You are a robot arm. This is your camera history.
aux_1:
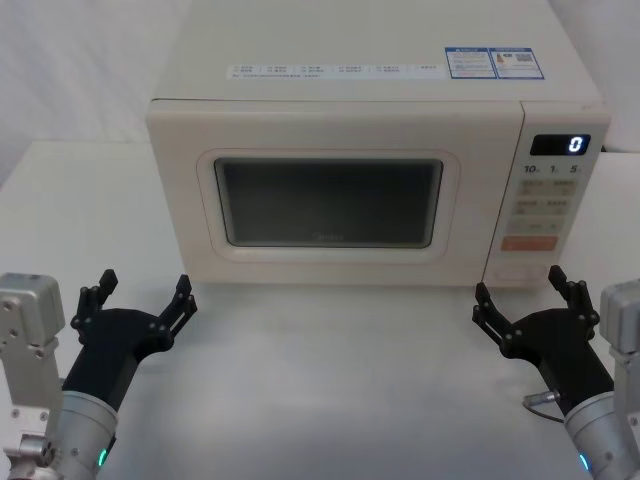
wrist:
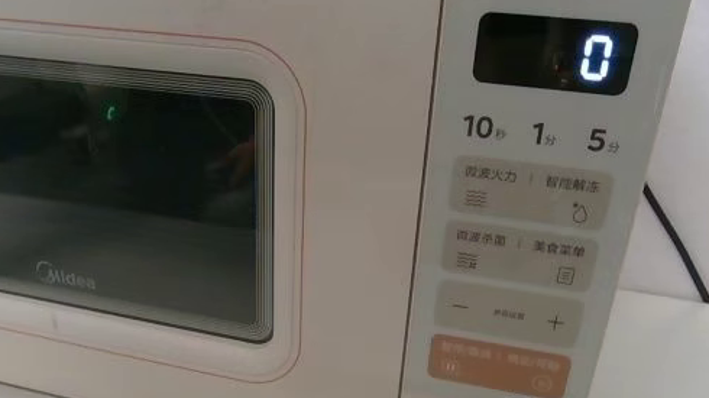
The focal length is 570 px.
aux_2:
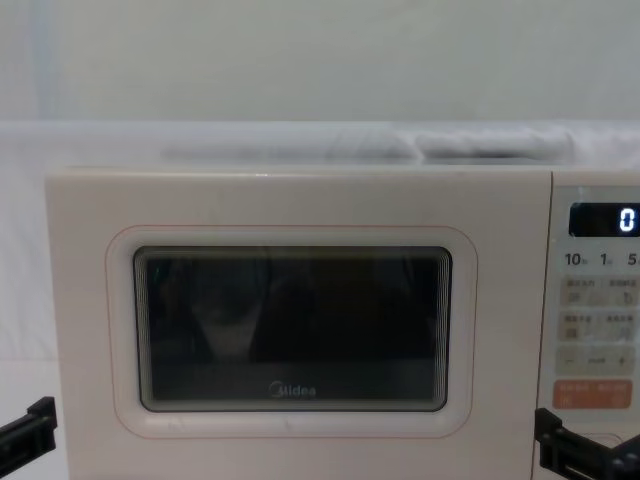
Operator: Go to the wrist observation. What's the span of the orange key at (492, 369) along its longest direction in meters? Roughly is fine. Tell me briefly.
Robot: The estimate for the length of the orange key at (492, 369) is 0.06 m.
